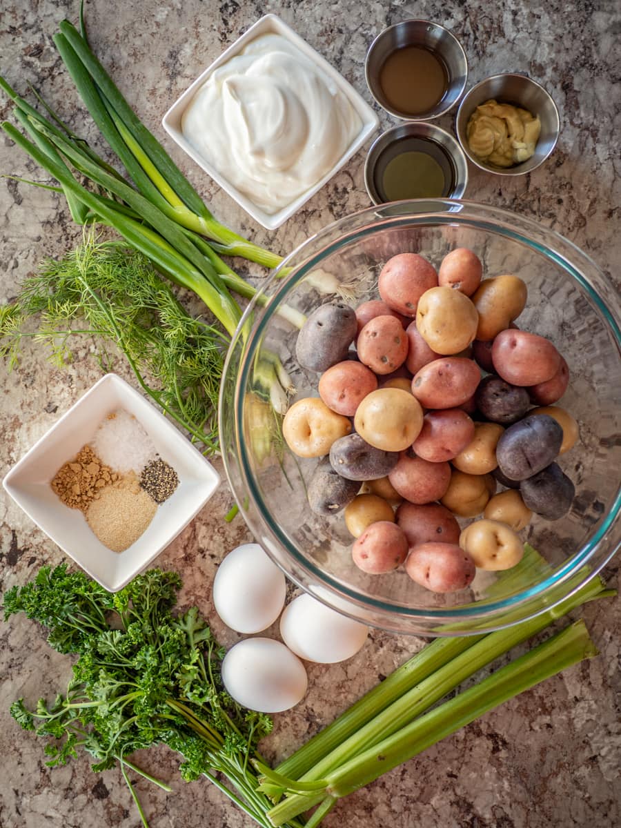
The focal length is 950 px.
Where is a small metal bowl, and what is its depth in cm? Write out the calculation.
Position in the image: (517, 98)
Edge pixels: (470, 90), (555, 145)
Apparent size = sqrt((555 - 470)**2 + (145 - 90)**2) = 101 px
Actual size ~ 6.3 cm
Distance from the camera = focal length * actual size / apparent size = 950 * 6.3 / 101 = 59.3 cm
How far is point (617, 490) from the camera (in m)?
0.50
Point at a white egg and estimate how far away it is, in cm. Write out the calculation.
Position in the image: (248, 589)
Edge pixels: (247, 543), (250, 632)
Apparent size = sqrt((250 - 247)**2 + (632 - 543)**2) = 89 px
Actual size ~ 5.5 cm
Distance from the camera = focal length * actual size / apparent size = 950 * 5.5 / 89 = 58.7 cm
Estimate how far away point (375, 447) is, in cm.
46.9
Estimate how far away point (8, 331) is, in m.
0.62
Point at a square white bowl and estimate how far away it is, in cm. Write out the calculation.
Position in the image: (323, 65)
Edge pixels: (212, 178), (327, 62)
Apparent size = sqrt((327 - 212)**2 + (178 - 62)**2) = 163 px
Actual size ~ 10.1 cm
Distance from the camera = focal length * actual size / apparent size = 950 * 10.1 / 163 = 58.9 cm
